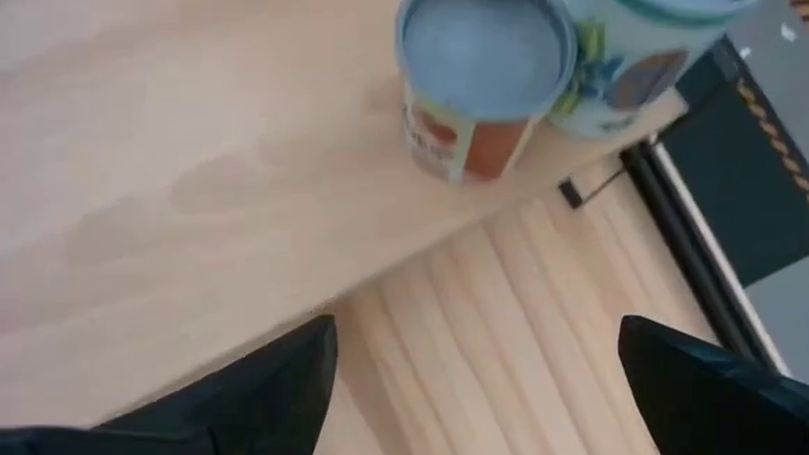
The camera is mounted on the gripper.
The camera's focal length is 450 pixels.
Prompt: The can at pixel [484, 49] closer than 6 cm to the fingertips? True or false?
Response: false

